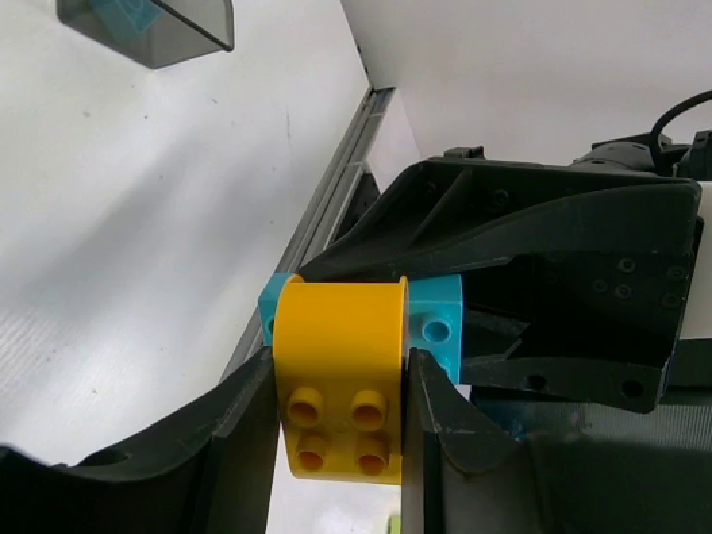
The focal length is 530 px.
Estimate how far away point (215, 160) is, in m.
0.41
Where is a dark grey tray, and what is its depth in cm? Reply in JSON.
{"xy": [189, 26], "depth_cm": 29.5}
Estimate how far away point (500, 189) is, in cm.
18.8
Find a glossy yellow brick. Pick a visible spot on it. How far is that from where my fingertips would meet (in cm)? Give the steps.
Where the fingertips would meet: at (328, 363), depth ≈ 14.9 cm
Glossy yellow brick: at (339, 329), depth ≈ 12.6 cm
Ahead = object depth - fingertip depth = 12.6 - 14.9 = -2.3 cm
Right of the fingertips ≈ 0.4 cm
Down from the fingertips ≈ -1.1 cm
Total distance = √(ahead² + right² + down²) = √((-2.3)² + 0.4² + (-1.1)²) = 2.6 cm
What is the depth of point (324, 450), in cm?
13.7
